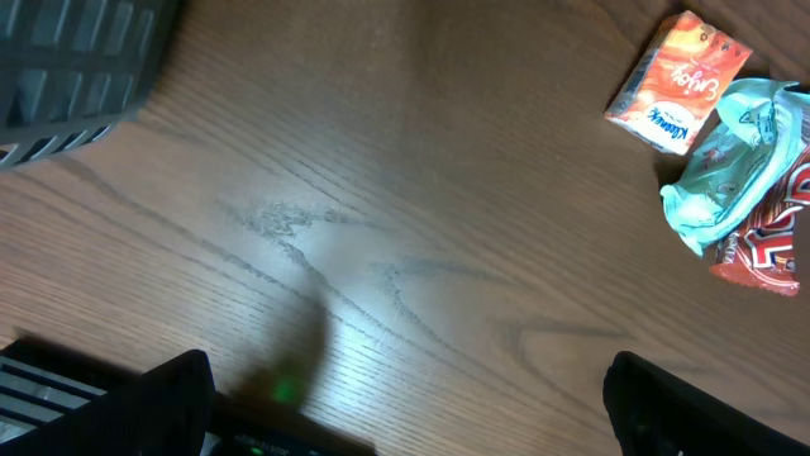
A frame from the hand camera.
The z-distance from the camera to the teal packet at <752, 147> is 267 mm.
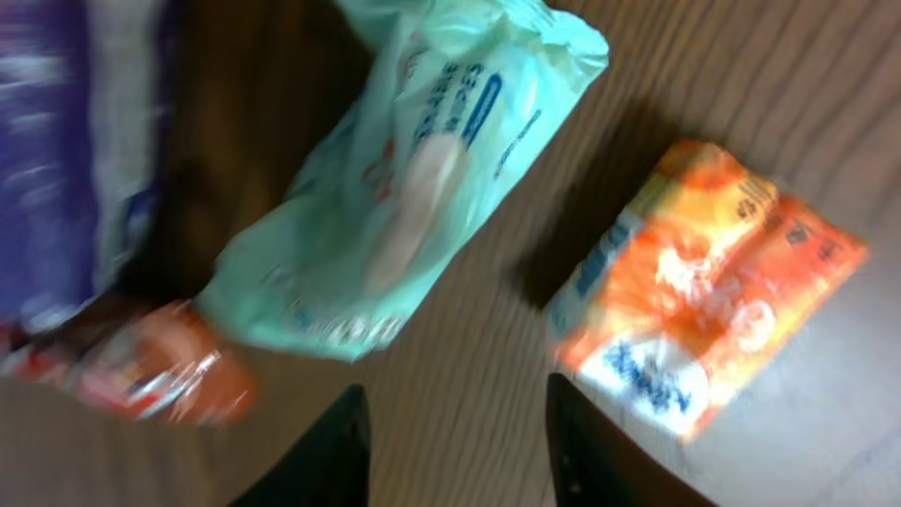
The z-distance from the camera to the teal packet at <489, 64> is 100 mm.
